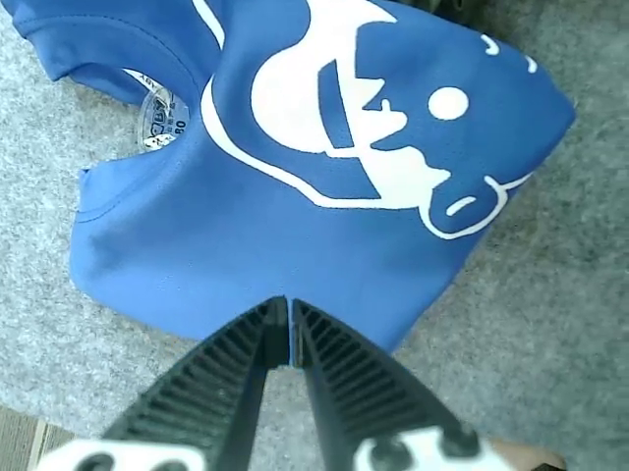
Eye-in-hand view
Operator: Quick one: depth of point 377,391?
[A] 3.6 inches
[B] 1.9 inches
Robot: [A] 3.6 inches
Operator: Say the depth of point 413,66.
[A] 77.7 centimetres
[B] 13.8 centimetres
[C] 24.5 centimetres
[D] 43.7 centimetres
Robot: [B] 13.8 centimetres
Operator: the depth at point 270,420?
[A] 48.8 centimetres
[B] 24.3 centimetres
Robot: [B] 24.3 centimetres
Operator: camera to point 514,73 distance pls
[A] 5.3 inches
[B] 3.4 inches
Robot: [A] 5.3 inches
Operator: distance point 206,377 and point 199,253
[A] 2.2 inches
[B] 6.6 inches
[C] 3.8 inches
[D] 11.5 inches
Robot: [C] 3.8 inches
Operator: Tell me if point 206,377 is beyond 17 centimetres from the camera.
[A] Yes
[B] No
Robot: [B] No
